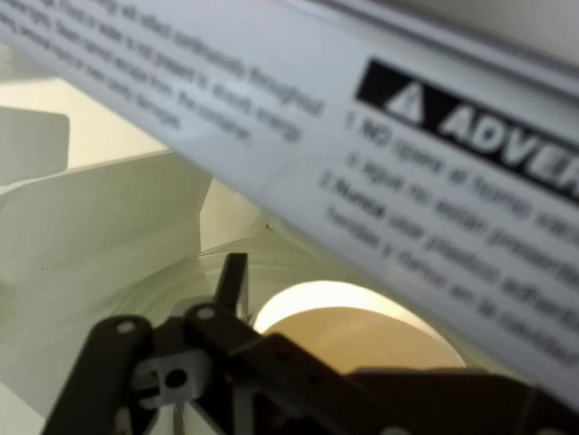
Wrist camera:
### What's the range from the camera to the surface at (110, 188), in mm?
253

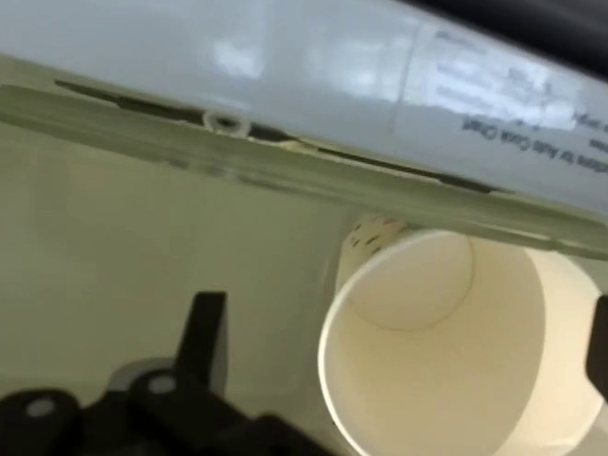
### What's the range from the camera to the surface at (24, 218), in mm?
381

